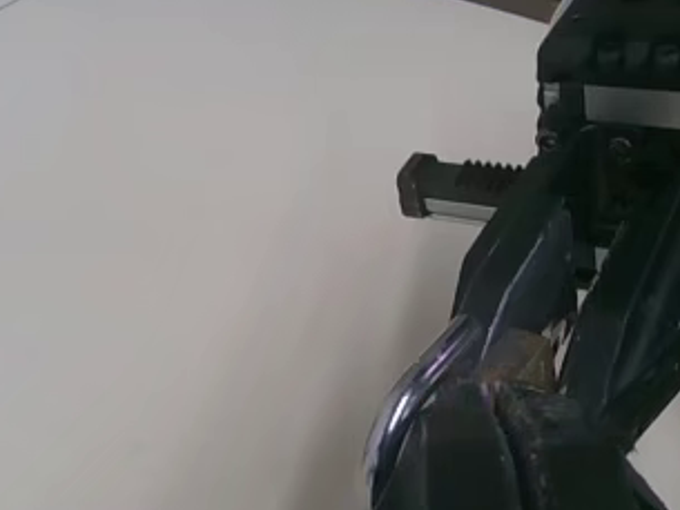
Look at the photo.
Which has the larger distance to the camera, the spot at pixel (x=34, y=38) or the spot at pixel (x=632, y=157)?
spot at pixel (x=34, y=38)

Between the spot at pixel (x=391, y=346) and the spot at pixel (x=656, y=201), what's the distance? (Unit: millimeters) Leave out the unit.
162

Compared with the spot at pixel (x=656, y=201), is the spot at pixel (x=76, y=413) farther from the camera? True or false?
true

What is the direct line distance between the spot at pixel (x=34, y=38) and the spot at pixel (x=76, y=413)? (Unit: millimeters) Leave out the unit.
237

